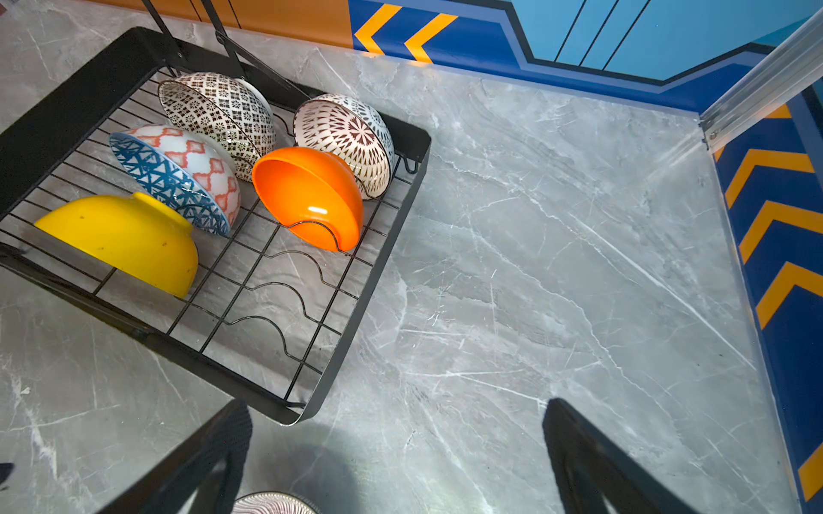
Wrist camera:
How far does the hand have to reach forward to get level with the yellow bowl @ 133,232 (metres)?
About 0.146m
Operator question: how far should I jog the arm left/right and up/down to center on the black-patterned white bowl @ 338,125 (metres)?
Left by 0.062m; up by 0.065m
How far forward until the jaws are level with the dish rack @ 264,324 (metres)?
About 0.176m
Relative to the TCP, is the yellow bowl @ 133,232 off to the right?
No
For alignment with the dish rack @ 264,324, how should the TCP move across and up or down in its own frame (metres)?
Left by 0.148m; down by 0.112m
